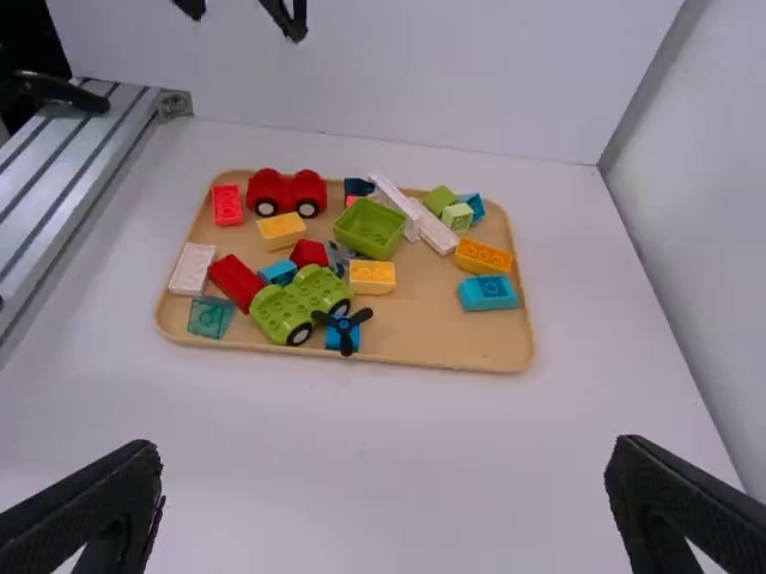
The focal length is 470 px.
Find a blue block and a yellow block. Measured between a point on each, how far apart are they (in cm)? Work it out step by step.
Blue block: pixel (482, 292), depth ≈ 50.8 cm
Yellow block: pixel (371, 278), depth ≈ 49.7 cm
Gap in the image plane ≈ 12.1 cm
Depth gap = 50.8 − 49.7 = 1.1 cm
Total distance = √(gap in the image plane² + depth gap²) = √(12.1² + 1.1²) = 12.1 cm
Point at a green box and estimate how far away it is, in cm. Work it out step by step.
Pixel: (368, 227)
Edges: (342, 216), (399, 240)
Apparent size = √((399 − 342)² + (240 − 216)²) = 62 px
Physical size ≈ 6.9 cm
Distance from the camera = focal length × physical size / apparent size = 470 × 6.9 / 62 = 52.3 cm
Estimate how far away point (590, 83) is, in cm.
64.8
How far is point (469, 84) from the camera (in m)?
0.65
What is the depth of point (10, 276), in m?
0.42
